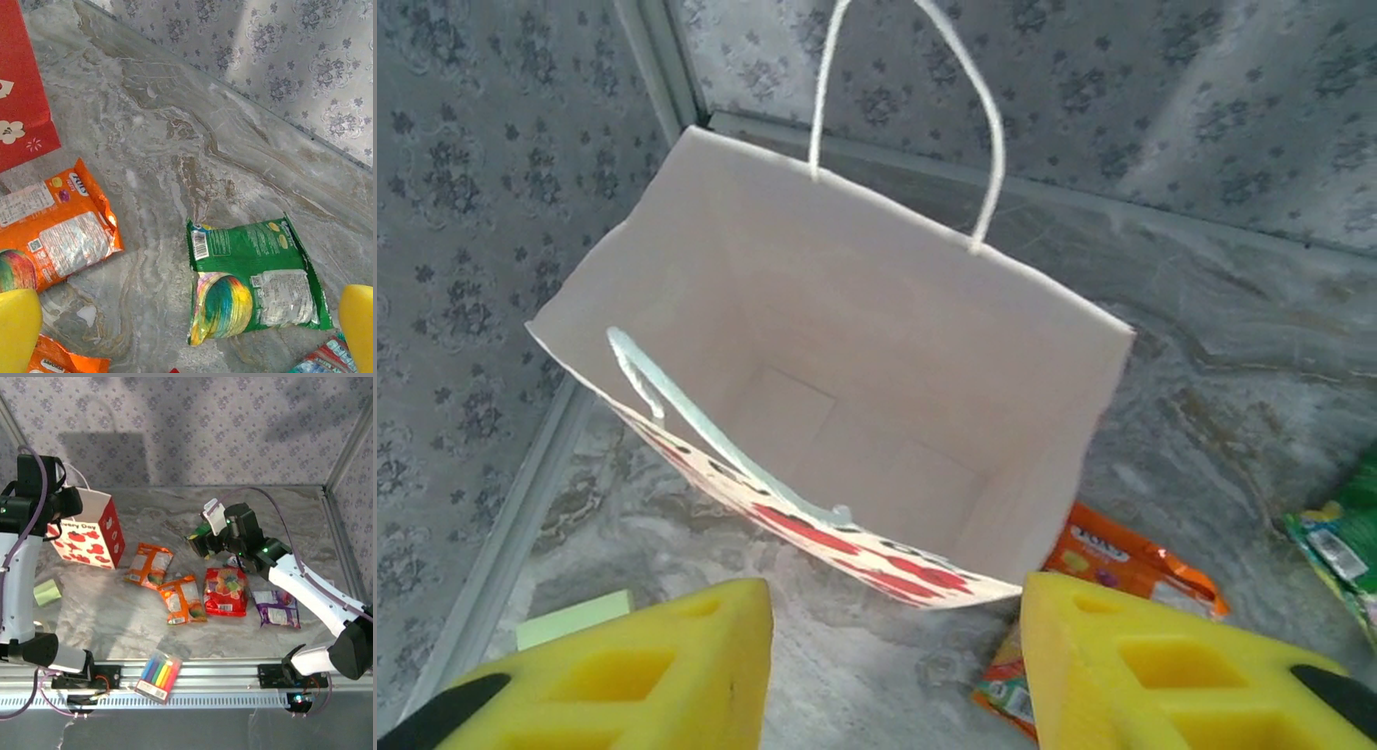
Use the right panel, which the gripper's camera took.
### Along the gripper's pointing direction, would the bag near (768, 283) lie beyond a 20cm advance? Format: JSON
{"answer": true}

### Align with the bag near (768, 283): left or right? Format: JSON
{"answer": "left"}

